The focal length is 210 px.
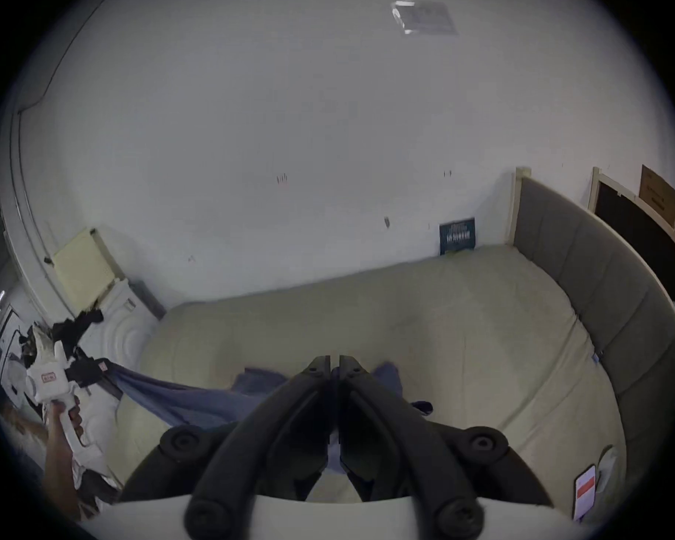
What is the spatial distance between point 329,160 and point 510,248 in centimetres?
83.4

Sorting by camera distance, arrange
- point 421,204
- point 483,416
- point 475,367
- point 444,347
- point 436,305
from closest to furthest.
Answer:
point 483,416
point 475,367
point 444,347
point 436,305
point 421,204

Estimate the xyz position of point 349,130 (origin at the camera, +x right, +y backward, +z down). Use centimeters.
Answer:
(4.2, -59.9, -46.3)

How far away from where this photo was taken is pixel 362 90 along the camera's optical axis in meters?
0.508

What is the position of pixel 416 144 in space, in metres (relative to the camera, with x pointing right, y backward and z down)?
(0.277, -0.613, -0.435)

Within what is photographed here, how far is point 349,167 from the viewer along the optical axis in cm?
67.7

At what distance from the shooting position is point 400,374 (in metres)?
0.494

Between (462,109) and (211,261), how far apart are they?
1281mm

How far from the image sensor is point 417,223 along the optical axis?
799 mm

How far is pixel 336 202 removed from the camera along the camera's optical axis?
2.488 ft

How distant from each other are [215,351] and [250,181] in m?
0.697

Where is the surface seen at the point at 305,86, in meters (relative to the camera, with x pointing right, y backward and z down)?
(-0.103, -0.503, -0.592)

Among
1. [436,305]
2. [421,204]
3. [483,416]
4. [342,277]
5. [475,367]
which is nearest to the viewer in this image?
[483,416]

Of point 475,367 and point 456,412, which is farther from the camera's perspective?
point 475,367

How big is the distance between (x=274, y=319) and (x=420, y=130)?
896 millimetres

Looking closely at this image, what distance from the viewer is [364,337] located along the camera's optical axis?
624mm

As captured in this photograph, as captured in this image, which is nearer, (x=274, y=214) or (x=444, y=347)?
(x=444, y=347)

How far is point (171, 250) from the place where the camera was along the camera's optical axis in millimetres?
905

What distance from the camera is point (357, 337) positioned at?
633mm

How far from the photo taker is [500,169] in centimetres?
61.8

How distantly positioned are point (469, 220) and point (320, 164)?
65.5 cm

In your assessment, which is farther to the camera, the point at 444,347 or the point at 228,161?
the point at 228,161

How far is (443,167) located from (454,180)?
0.072m
